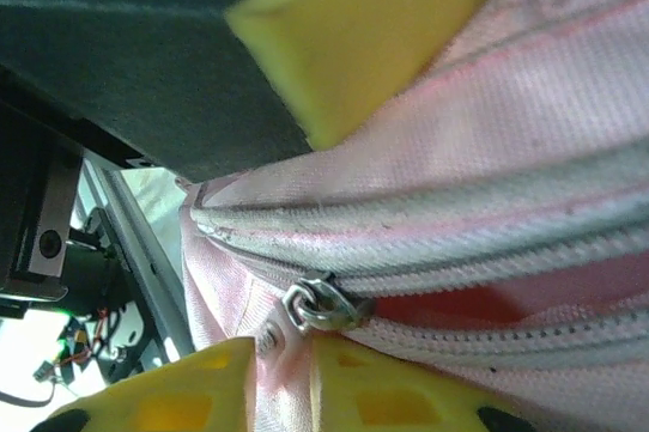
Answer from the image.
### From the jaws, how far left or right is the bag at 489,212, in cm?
Probably 2.4 centimetres to the right.

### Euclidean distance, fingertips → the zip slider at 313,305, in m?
0.020 metres.

